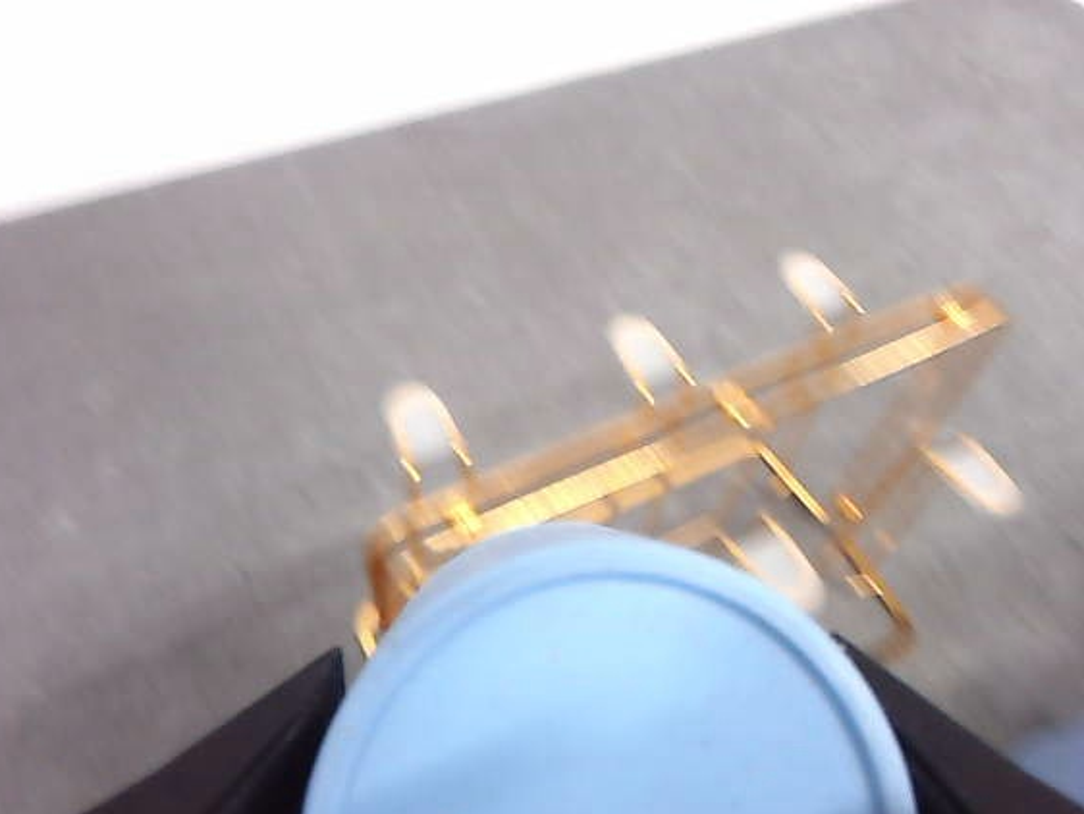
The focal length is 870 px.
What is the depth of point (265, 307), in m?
0.502
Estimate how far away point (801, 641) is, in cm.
9.0
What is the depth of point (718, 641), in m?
0.090
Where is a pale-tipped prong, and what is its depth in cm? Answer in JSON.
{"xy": [996, 492], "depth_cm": 47.4}
